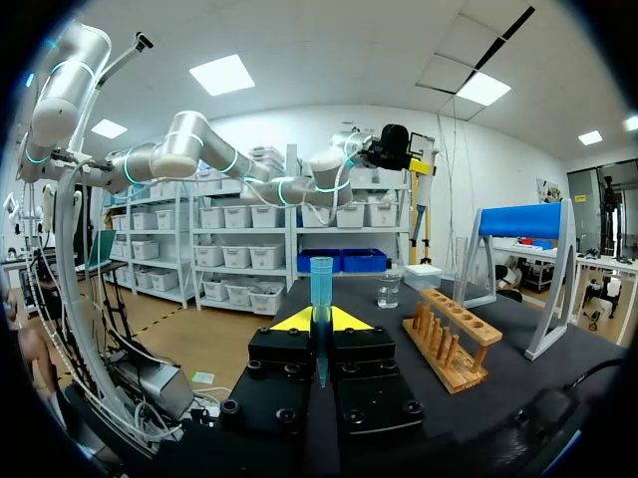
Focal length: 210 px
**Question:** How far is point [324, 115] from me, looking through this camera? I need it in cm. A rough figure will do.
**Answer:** 249cm

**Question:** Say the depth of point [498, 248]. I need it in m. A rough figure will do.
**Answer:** 1.67m

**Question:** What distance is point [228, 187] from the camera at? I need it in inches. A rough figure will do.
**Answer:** 80in

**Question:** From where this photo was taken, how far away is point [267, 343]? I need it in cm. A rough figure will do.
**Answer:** 9cm

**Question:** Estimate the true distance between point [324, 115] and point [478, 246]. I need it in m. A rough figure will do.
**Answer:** 2.62m

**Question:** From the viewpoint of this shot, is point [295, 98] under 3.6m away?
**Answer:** yes

